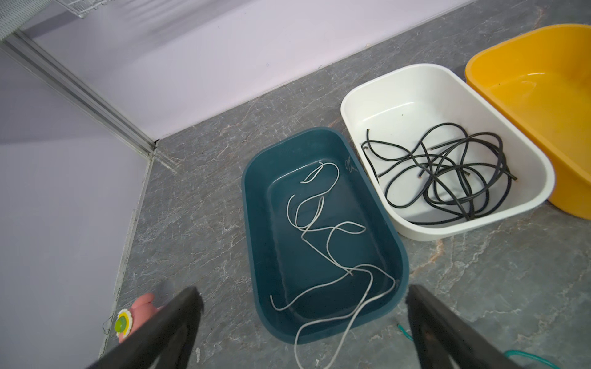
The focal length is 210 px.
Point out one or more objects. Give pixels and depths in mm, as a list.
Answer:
- teal bin [249,204]: 299 mm

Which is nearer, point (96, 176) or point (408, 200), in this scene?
point (408, 200)

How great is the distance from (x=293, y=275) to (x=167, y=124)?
0.53 metres

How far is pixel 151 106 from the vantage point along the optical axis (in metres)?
0.53

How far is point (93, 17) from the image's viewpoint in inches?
15.41

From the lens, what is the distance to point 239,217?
365 mm

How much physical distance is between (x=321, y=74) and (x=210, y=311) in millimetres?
495

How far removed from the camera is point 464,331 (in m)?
0.07

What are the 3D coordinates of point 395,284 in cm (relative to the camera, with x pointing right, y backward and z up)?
(9.7, -21.1, -9.7)

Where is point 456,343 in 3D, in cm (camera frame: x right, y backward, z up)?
(4.9, -6.5, -4.8)

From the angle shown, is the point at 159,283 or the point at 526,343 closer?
the point at 526,343

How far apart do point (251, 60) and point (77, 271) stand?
523 mm

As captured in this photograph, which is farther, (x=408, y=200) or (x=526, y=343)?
(x=408, y=200)

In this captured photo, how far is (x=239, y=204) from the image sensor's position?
379 millimetres

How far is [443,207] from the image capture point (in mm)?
272

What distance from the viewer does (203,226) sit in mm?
379

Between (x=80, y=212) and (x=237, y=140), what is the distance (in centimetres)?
32.7

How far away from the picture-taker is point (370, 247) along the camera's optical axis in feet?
0.90
